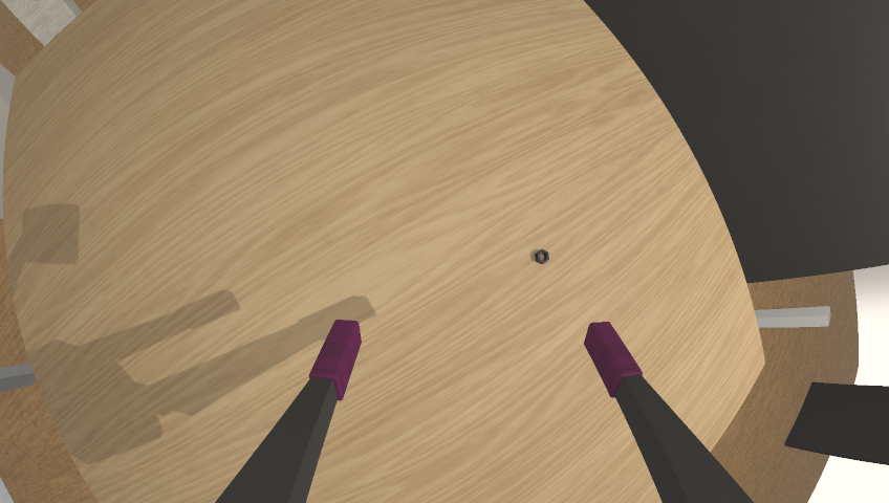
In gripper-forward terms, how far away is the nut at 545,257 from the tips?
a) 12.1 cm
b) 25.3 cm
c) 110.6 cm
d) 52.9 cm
a
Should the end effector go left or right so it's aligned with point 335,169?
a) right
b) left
b
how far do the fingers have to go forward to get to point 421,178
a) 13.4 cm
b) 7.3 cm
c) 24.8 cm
a
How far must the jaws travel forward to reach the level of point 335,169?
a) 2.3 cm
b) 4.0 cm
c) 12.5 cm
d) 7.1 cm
c
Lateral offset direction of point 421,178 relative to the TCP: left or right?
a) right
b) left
b
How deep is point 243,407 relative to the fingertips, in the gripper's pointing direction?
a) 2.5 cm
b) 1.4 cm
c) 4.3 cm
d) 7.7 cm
a
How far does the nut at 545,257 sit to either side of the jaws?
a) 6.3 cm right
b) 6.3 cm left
a
